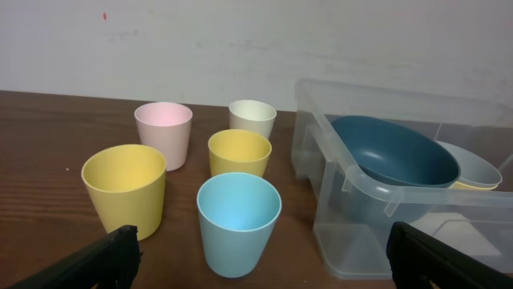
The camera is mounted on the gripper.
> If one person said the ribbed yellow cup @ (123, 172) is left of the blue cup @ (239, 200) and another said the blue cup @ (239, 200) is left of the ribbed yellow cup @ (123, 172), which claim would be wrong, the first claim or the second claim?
The second claim.
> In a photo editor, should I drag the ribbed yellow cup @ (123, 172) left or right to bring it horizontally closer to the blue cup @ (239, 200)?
Right.
